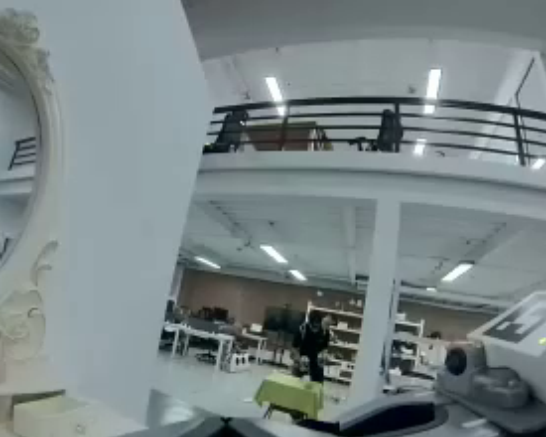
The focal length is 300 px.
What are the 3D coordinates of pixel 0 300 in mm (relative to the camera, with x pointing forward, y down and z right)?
(466, 157, -575)

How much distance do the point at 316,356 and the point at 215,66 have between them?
5.32m

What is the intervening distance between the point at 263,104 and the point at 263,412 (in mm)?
4066

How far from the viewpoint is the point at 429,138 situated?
11.919ft

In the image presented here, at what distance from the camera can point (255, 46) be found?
179.90 inches

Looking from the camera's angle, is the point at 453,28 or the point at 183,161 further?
the point at 453,28

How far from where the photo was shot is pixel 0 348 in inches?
16.09

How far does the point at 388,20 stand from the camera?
387.4 centimetres

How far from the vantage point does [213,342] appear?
522.9cm

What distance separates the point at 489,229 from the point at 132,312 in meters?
3.81

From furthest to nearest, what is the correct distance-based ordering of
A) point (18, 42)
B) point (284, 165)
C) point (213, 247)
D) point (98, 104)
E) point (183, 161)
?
point (213, 247)
point (284, 165)
point (183, 161)
point (98, 104)
point (18, 42)

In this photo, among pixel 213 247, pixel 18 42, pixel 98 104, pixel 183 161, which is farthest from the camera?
pixel 213 247

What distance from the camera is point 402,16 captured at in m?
3.76

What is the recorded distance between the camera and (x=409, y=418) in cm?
15.2

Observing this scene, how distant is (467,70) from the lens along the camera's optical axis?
4595 mm

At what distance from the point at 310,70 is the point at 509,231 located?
13.465ft

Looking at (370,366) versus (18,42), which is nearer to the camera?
(18,42)

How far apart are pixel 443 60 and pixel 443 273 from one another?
3.49 metres

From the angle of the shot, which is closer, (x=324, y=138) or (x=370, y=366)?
(x=370, y=366)

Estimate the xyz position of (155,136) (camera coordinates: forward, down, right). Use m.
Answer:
(1.016, -0.304, -0.408)

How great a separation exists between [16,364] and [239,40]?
5096 mm

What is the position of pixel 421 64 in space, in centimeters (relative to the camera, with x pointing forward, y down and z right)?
(476.9, -264.5, 253.5)

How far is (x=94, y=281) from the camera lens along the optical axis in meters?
0.75
